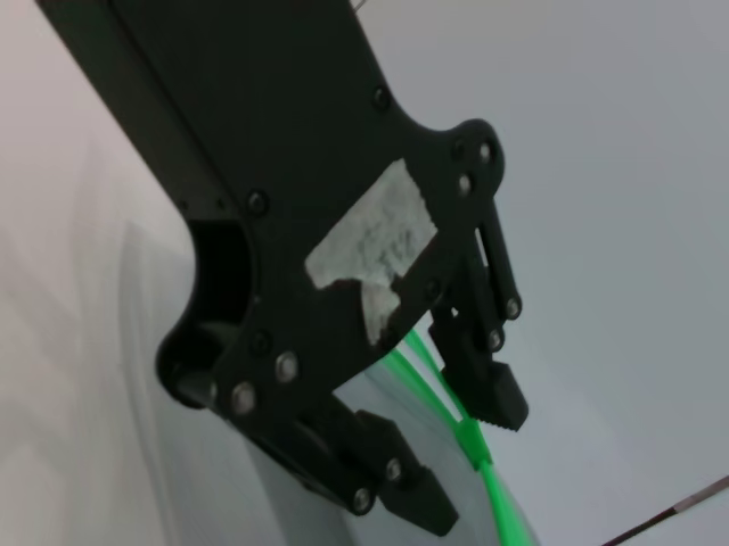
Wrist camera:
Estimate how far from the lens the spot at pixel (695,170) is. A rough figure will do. Approximately 0.40 metres.
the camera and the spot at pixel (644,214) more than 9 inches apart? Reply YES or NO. YES.
